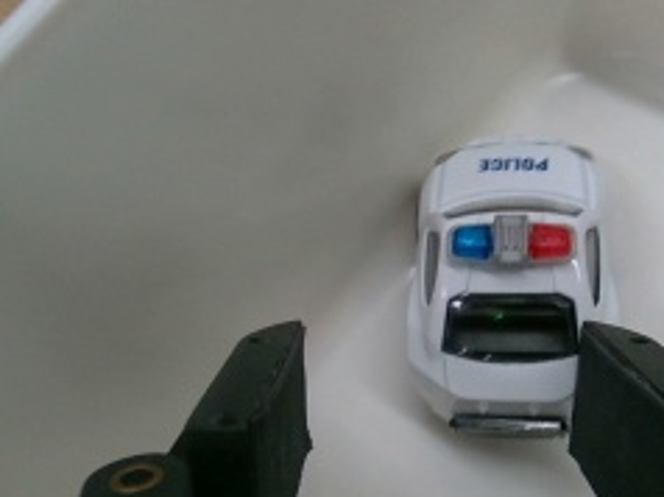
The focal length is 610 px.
Give me the width of the white toy police car, please.
A) 3.7cm
B) 2.6cm
C) 5.3cm
D) 1.8cm
A
Which is farther from the spot the photo was taken from, the white bin or the white toy police car?
A) the white bin
B) the white toy police car
B
